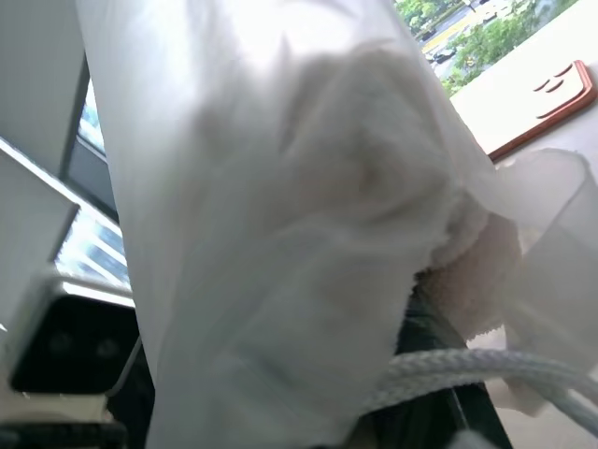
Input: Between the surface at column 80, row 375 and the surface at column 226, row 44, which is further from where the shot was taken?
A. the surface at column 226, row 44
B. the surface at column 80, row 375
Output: B
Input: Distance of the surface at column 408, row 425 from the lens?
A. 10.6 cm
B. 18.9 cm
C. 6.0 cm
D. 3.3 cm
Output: C
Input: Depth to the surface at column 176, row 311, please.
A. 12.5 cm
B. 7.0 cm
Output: B
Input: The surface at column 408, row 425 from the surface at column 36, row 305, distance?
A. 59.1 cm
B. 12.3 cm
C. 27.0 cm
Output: B
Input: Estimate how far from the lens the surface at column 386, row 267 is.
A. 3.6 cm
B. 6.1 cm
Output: B
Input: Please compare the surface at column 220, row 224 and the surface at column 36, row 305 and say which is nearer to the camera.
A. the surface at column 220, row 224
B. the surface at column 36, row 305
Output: A
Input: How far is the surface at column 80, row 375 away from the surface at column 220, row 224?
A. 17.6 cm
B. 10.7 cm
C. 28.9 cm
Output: B
